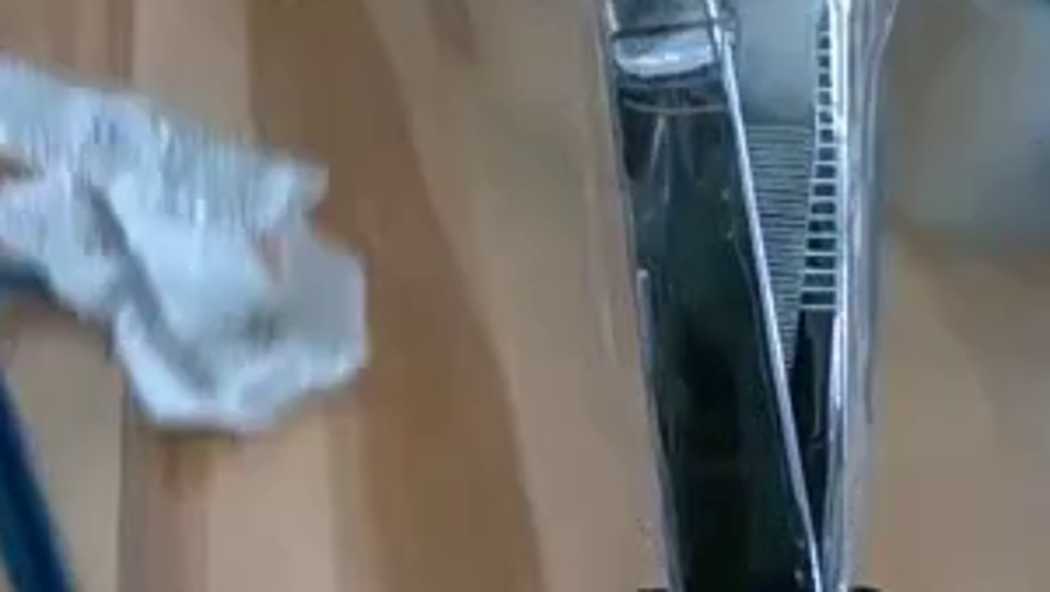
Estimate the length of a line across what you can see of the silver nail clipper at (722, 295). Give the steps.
Actual size ≈ 1.9 cm
Opposite edges: (637, 303), (871, 283)
Apparent size = √((871 - 637)² + (303 - 283)²) = 235 px
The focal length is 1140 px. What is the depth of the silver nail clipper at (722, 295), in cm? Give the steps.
Depth = focal length · actual size / apparent size = 1140 · 1.9 / 235 = 9.2 cm
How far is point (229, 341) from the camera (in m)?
0.258
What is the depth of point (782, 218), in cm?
9.1
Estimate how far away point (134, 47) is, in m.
0.328
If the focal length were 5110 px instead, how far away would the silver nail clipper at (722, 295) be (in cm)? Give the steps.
Depth = focal length · actual size / apparent size = 5110 · 1.9 / 235 = 41.3 cm
